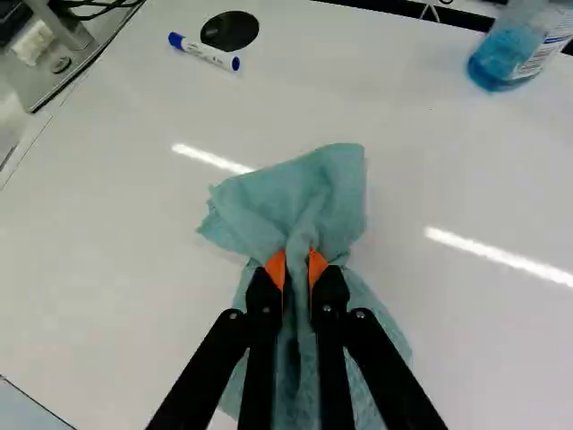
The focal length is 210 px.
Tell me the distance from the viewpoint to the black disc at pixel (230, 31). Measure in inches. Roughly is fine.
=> 12 inches.
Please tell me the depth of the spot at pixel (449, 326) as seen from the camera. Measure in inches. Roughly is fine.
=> 7 inches.
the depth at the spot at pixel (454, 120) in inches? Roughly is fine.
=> 10 inches.
